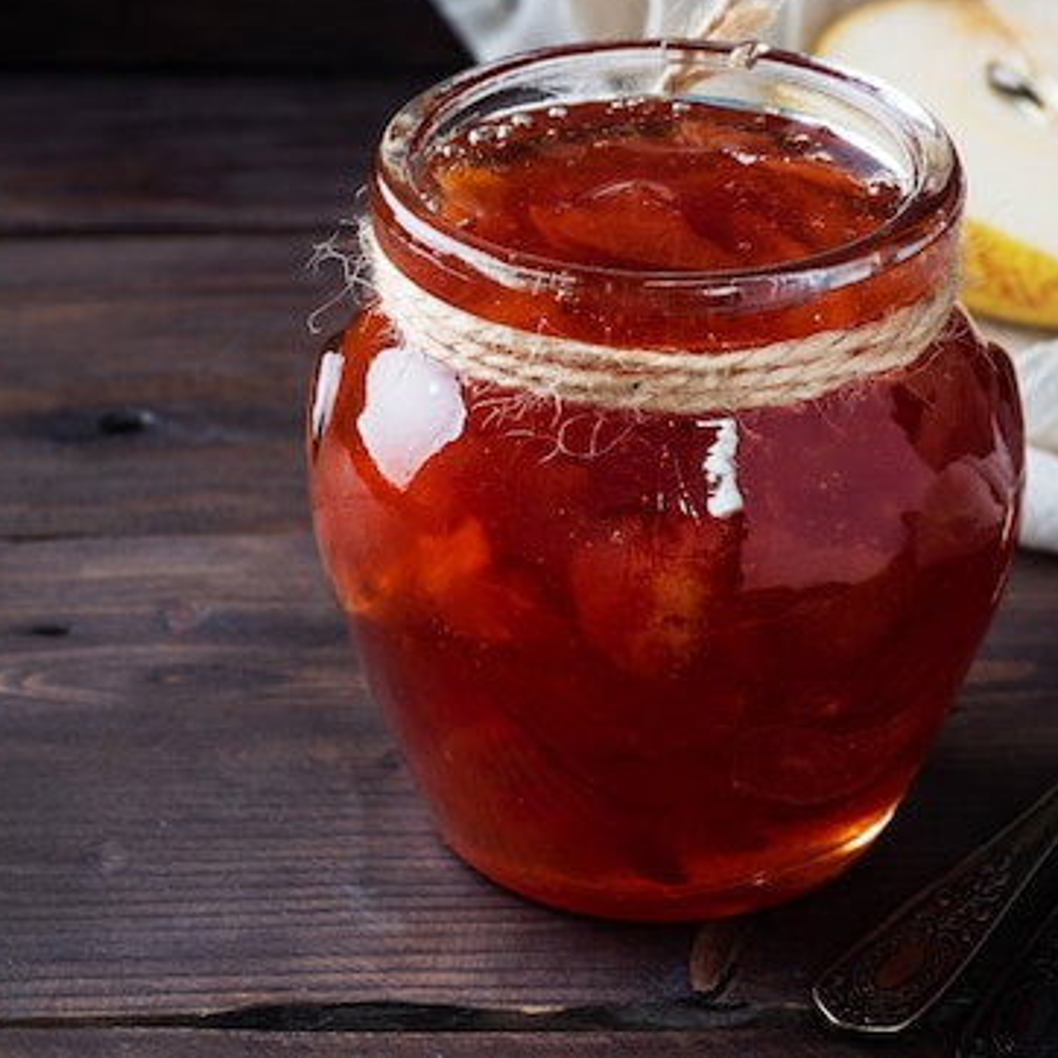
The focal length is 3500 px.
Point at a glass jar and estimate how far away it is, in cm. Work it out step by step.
Location: (661, 472)
Opposite edges: (661, 42), (661, 919)
Apparent span = 919 - 42 = 877 px
True span ≈ 11.5 cm
Depth = focal length · true span / apparent span = 3500 · 11.5 / 877 = 45.9 cm
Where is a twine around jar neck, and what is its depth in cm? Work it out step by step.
Location: (653, 366)
Opposite edges: (396, 331), (910, 360)
Apparent span = √((910 - 396)² + (360 - 331)²) = 515 px
True span ≈ 6.6 cm
Depth = focal length · true span / apparent span = 3500 · 6.6 / 515 = 44.9 cm
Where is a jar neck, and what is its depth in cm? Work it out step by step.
Location: (667, 302)
Opposite edges: (363, 238), (960, 220)
Apparent span = √((960 - 363)² + (238 - 220)²) = 597 px
True span ≈ 7.7 cm
Depth = focal length · true span / apparent span = 3500 · 7.7 / 597 = 45.1 cm
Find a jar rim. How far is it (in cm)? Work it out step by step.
Location: (714, 80)
Opposite edges: (381, 144), (960, 173)
Apparent span = √((960 - 381)² + (173 - 144)²) = 580 px
True span ≈ 7.9 cm
Depth = focal length · true span / apparent span = 3500 · 7.9 / 580 = 47.7 cm
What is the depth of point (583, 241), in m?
0.457
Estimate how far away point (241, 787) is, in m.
0.515
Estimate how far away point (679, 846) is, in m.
0.471
